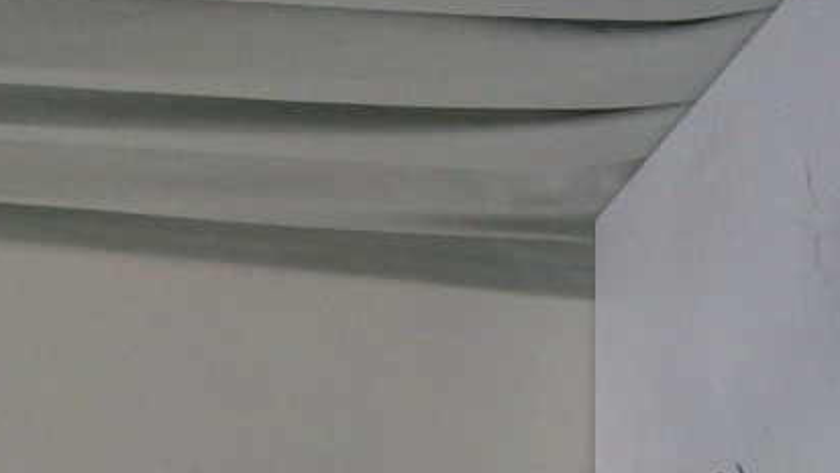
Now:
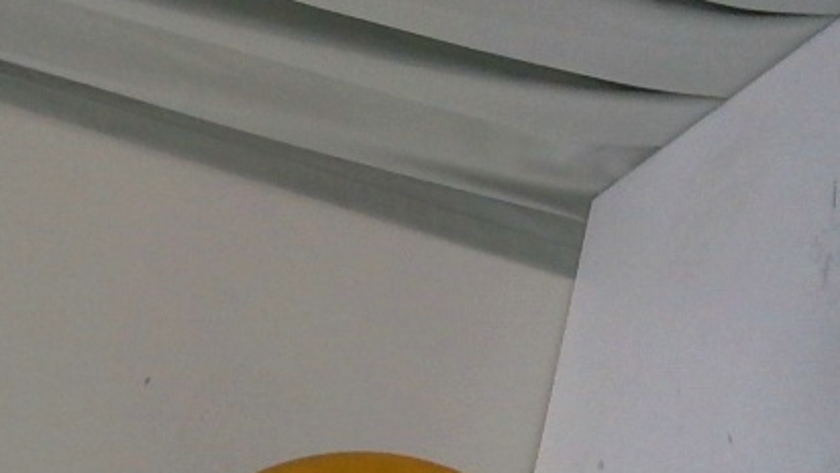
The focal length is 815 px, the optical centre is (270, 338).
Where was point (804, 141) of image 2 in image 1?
[772, 129]
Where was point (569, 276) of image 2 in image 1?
[588, 296]
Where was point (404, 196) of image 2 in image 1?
[412, 251]
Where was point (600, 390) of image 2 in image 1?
[639, 404]
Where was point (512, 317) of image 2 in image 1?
[541, 347]
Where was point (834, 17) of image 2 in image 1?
[772, 8]
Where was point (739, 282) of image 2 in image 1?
[743, 274]
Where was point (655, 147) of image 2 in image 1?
[641, 159]
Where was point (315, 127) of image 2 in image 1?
[312, 204]
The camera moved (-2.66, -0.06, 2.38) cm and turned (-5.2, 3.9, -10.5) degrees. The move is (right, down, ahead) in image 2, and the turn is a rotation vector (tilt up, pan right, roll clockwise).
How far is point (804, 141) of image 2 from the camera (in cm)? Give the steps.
Match in image 1: (772, 129)
Lens distortion: small
With the camera's turn undone = (772, 129) rotated by (5.2, -3.9, 10.5) degrees = (744, 148)
Disparity in x = 744 − 804 = -60 px
Pixels from centre = 744 − 270 = 474 px
Depth = (focal length × move right − pixels from centre × move ahead) ÷ disparity = (815 × (-2.66) − 474 × 2.38) ÷ (-60) = (-2167.9 − 1128.12) ÷ (-60) = -3296.02 ÷ (-60) = 54.9 cm
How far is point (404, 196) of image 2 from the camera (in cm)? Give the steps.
Match in image 1: (412, 251)
Lens distortion: small
With the camera's turn undone = (412, 251) rotated by (5.2, -3.9, 10.5) degrees = (377, 199)
Disparity in x = 377 − 404 = -27 px
Pixels from centre = 377 − 270 = 107 px
Depth = (focal length × move right − pixels from centre × move ahead) ÷ disparity = (815 × (-2.66) − 107 × 2.38) ÷ (-27) = (-2167.9 − 254.66) ÷ (-27) = -2422.56 ÷ (-27) = 89.7 cm
